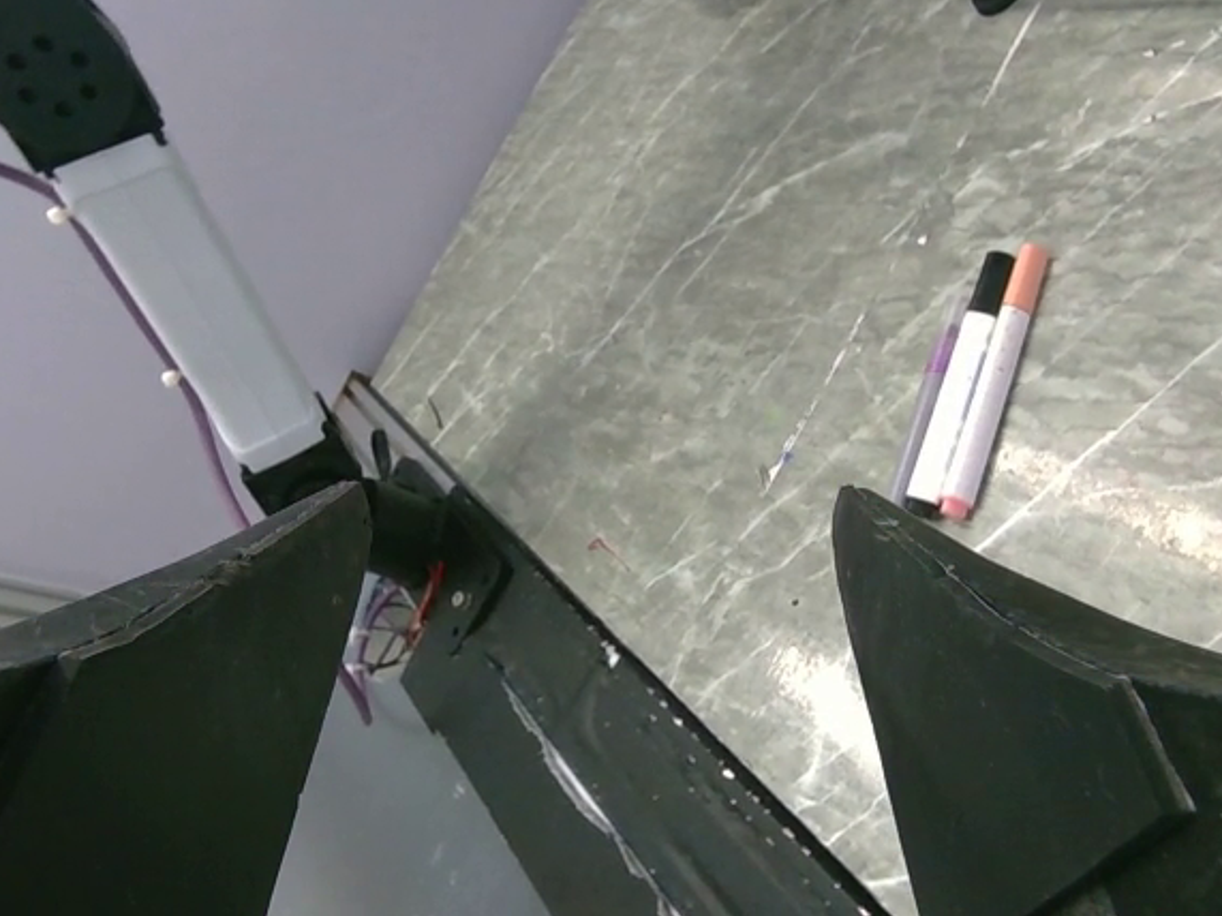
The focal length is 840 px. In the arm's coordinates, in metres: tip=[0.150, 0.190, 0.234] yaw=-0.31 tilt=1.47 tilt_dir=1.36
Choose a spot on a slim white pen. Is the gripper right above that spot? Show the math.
Slim white pen: pixel (964, 480)
Spot straight below the gripper: (1087, 708)
Error right in the picture ~ -0.022 m
Error up in the picture ~ 0.091 m
Picture right, in the arm's axes = (cos(yaw), sin(yaw)) = (cos(-0.31), sin(-0.31)) = (0.952, -0.305)
Picture up, in the arm's axes = (-sin(yaw), cos(yaw)) = (0.305, 0.952)
Move = error right * picture right + error up * picture up = -0.022 * (0.952, -0.305) + 0.091 * (0.305, 0.952) = (0.007, 0.093) m
New position = tip + move = (0.150, 0.190) + (0.007, 0.093) = (0.157, 0.283) m
Distance to move = sqrt(0.007**2 + 0.093**2) = 0.093 m
Lined up (within 0.02 m)? 0.093 >= 0.02, so no
